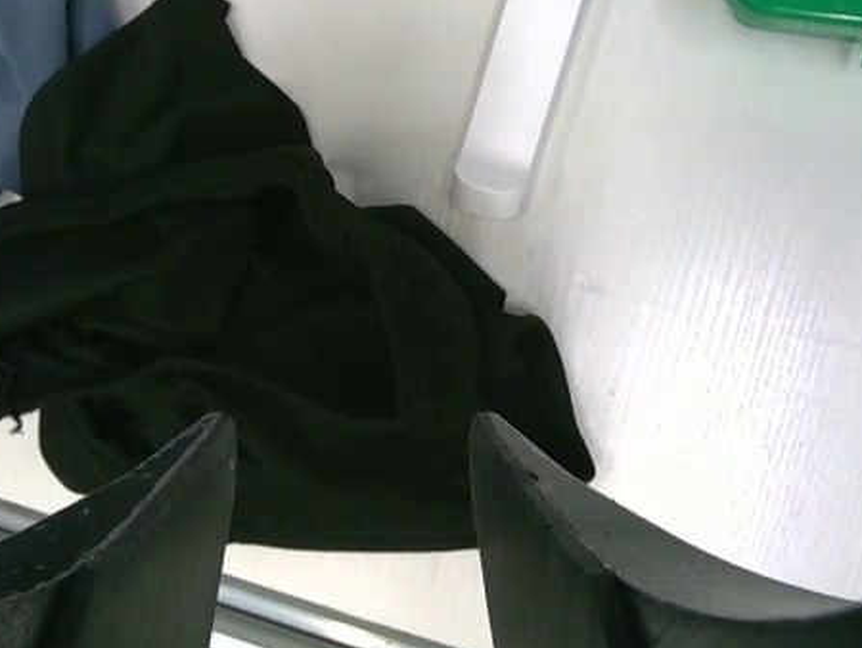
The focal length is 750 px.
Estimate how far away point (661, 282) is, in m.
0.308
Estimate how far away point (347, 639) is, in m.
0.353
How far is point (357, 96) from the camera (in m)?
0.333
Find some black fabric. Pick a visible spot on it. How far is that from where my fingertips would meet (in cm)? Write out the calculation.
Where the fingertips would meet: at (350, 425), depth ≈ 14.9 cm
Black fabric: at (181, 273), depth ≈ 27.9 cm
Ahead = object depth - fingertip depth = 27.9 - 14.9 = 13.0 cm
Right of the fingertips ≈ -6.6 cm
Down from the fingertips ≈ -3.9 cm
Total distance = √(ahead² + right² + down²) = √(13.0² + (-6.6)² + (-3.9)²) = 15.1 cm
